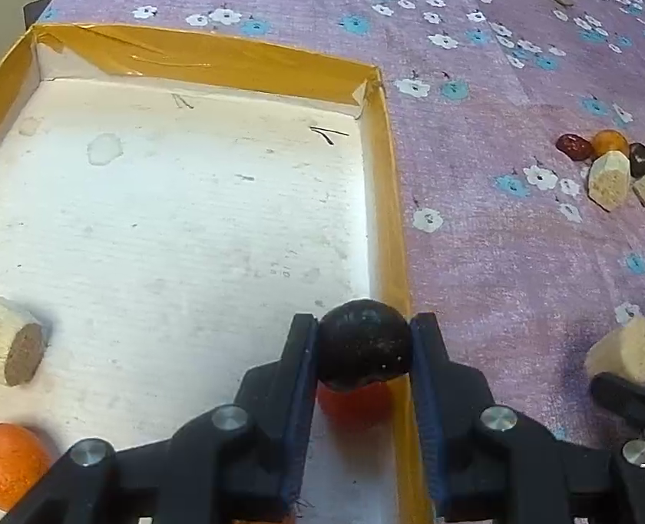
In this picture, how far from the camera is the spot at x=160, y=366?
Looks like 19.3 centimetres.
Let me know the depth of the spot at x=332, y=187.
It's roughly 26.1 centimetres from the lens.
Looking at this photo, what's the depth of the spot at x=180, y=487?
That's 6.6 centimetres.
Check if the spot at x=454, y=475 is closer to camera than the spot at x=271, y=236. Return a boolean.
True
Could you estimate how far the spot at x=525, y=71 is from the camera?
The depth is 36.4 centimetres.
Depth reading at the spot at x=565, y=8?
47.0 centimetres from the camera.
